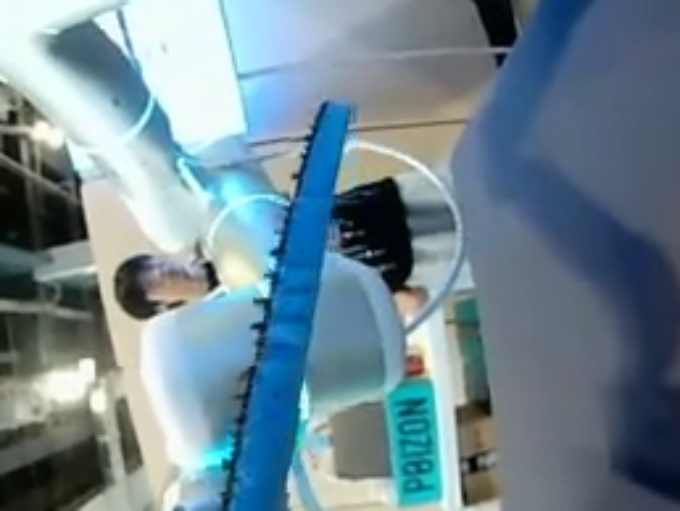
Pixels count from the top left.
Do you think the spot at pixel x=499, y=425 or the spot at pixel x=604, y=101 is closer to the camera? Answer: the spot at pixel x=604, y=101
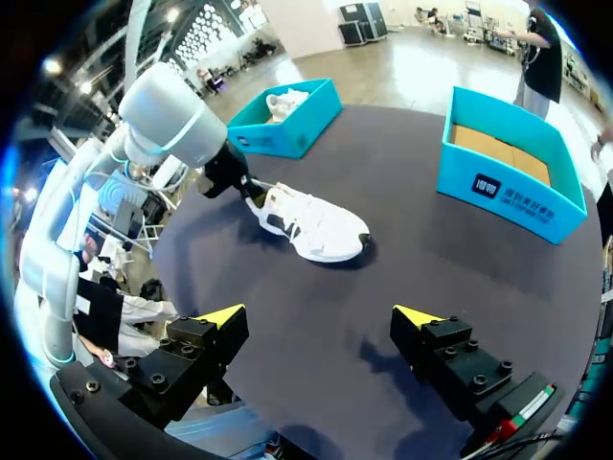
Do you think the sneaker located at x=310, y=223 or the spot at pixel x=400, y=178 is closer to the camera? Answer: the sneaker located at x=310, y=223
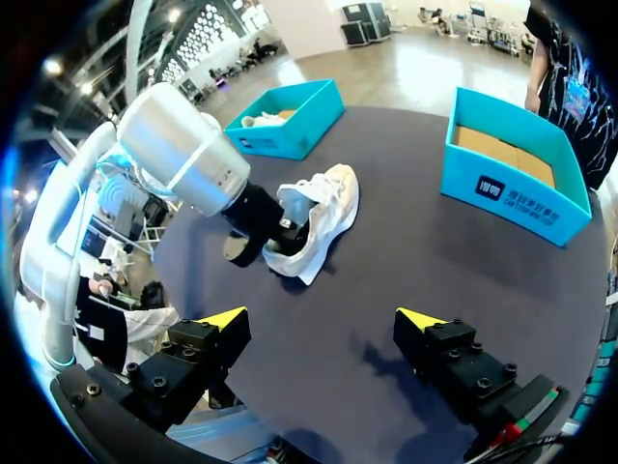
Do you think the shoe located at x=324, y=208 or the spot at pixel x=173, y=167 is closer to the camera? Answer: the spot at pixel x=173, y=167
